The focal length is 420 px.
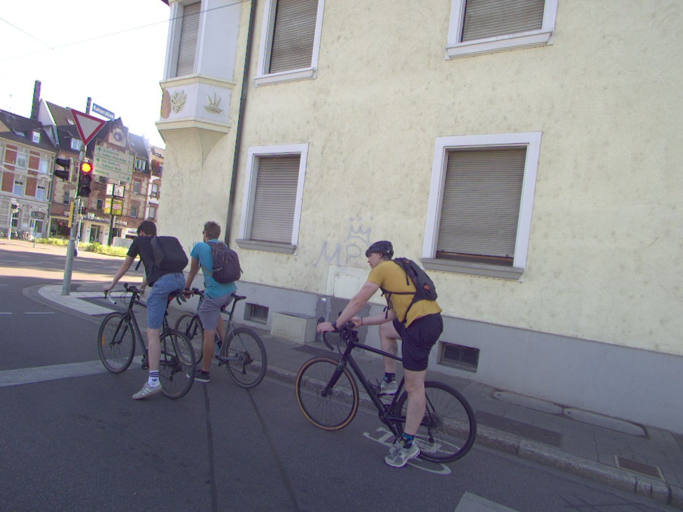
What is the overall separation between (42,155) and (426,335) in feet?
207

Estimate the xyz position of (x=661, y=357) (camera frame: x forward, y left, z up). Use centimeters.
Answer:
(535, -393, -120)

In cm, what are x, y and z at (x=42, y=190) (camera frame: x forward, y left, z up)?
(5222, 3826, 810)

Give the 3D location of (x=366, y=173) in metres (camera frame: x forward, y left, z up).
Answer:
(7.53, -0.43, 1.41)

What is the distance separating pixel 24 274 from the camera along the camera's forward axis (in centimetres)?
1316

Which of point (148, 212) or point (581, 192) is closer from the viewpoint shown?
point (581, 192)

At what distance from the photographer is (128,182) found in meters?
10.9

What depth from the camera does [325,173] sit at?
791 cm

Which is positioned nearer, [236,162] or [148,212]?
[236,162]

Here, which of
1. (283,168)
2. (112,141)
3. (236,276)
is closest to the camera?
(236,276)

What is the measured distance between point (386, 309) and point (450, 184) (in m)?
3.67

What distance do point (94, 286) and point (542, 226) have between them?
466 inches

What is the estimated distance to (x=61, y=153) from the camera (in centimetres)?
5363

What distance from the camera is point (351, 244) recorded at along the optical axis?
24.8 ft

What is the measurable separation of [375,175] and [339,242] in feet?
4.32

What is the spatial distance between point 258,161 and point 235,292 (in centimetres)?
452

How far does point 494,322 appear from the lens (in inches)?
250

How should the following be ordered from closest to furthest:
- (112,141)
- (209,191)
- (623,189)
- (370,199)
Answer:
(623,189)
(370,199)
(209,191)
(112,141)

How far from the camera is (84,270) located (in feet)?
57.5

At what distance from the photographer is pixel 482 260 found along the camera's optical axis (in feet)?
21.8

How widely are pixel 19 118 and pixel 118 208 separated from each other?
34186 mm

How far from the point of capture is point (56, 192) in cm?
5348
